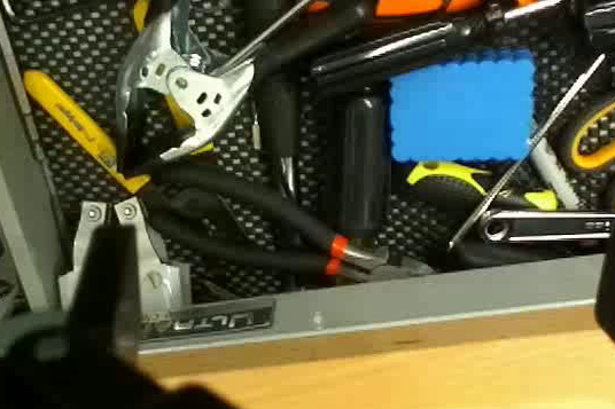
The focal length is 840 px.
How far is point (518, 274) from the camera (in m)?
0.400
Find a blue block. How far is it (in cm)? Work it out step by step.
Location: (464, 104)
Edge pixels: (389, 105), (534, 105)
Apparent span = 534 - 389 = 145 px
Real span ≈ 6.4 cm
Distance from the camera = focal length * real span / apparent span = 840 * 6.4 / 145 = 37.1 cm
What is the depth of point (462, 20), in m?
0.362
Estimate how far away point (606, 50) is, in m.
0.369
